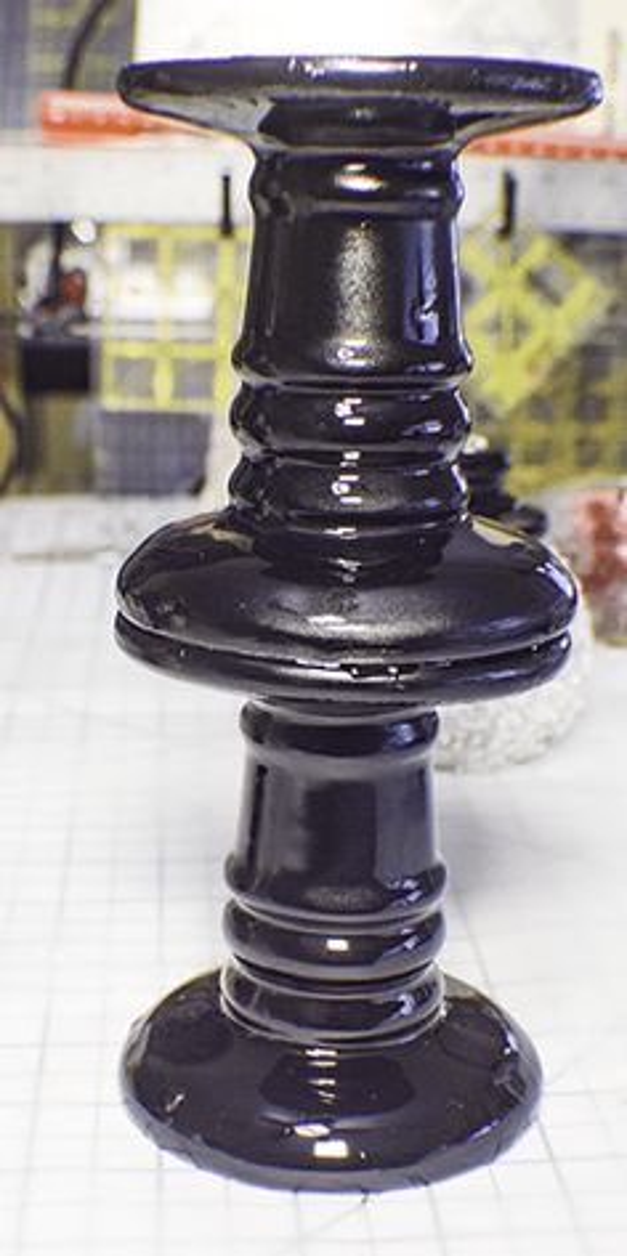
Is the turned stem at (349, 354) in excess of 190 centimeters from the lens?
Answer:
No
Report the depth value at point (277, 242). Use cm.
Answer:
76.1 centimeters
How far from the camera would you say the flat round top plate is? Use cm.
Answer:
70.2 centimeters
